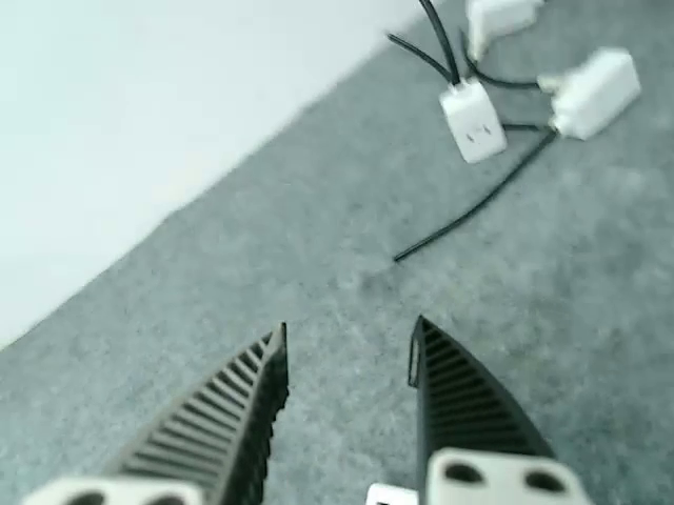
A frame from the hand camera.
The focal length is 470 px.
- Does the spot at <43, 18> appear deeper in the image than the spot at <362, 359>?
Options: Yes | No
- Yes
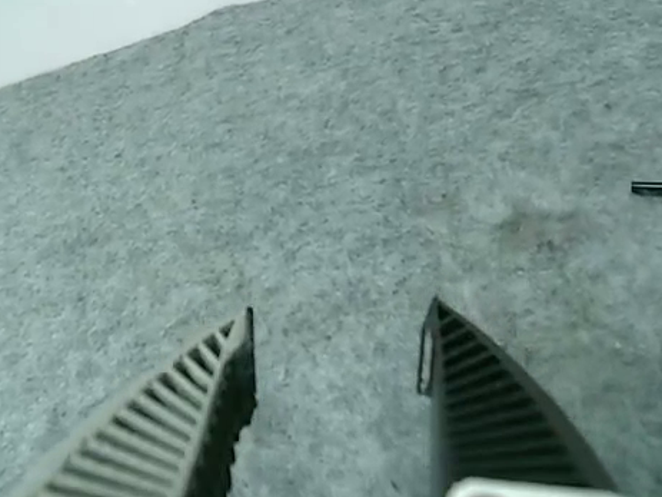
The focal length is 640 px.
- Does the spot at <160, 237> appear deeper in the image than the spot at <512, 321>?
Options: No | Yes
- Yes
